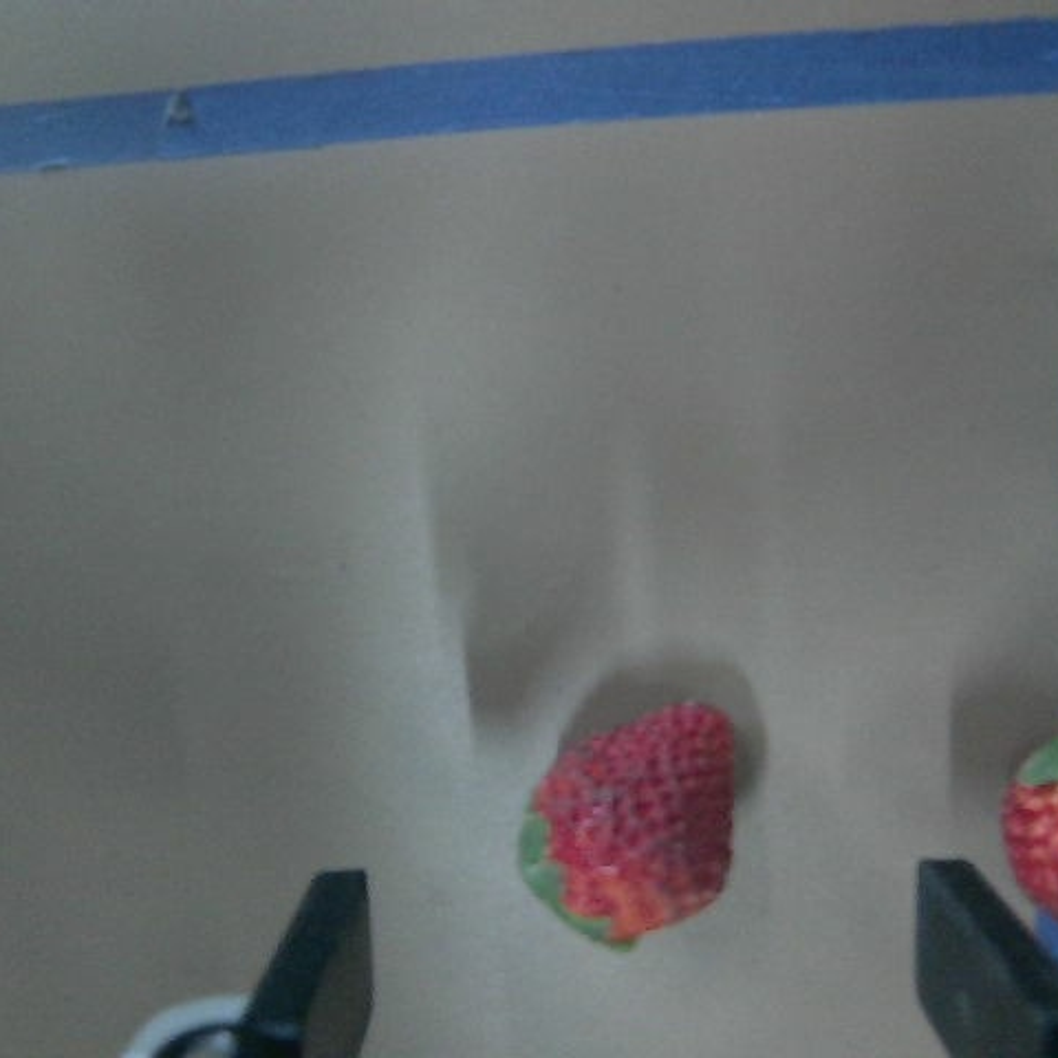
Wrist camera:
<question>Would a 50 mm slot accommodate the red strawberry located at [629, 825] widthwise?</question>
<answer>yes</answer>
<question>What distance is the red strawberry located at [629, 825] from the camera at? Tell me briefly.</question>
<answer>The camera is separated from the red strawberry located at [629, 825] by 147 mm.</answer>
